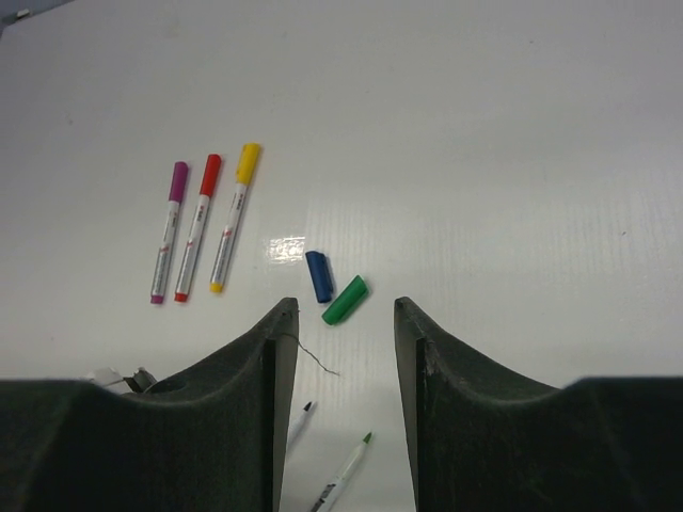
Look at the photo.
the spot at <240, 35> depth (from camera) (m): 0.45
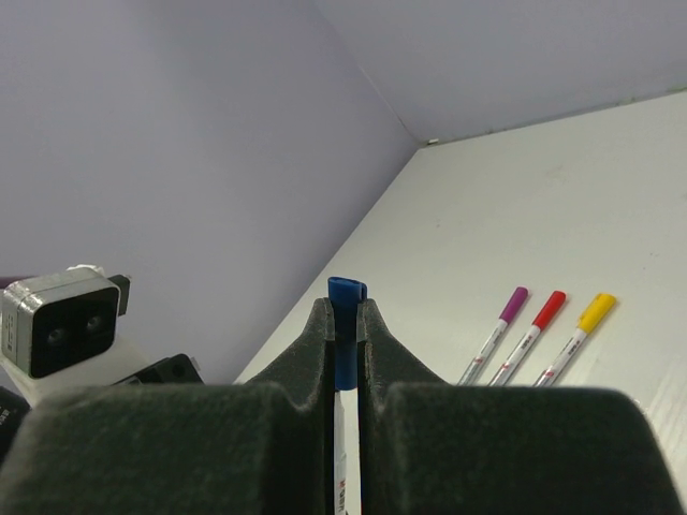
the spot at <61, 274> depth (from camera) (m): 0.20
